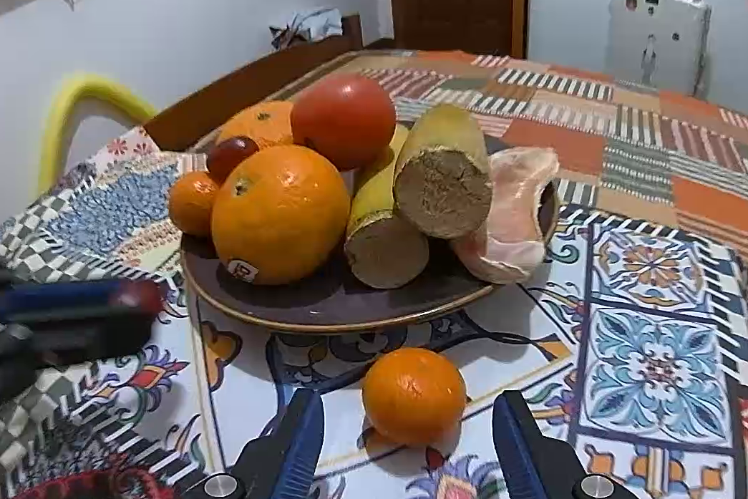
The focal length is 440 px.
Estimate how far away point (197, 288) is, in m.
0.178
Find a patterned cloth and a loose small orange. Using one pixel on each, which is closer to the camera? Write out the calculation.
Patterned cloth: at (653, 336), depth ≈ 17.3 cm
Loose small orange: at (413, 395), depth ≈ 13.2 cm
Depths: 13.2 < 17.3
Answer: loose small orange
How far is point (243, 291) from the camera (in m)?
0.184
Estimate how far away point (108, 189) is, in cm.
33.0
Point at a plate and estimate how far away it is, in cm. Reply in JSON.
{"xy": [339, 308], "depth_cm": 17.8}
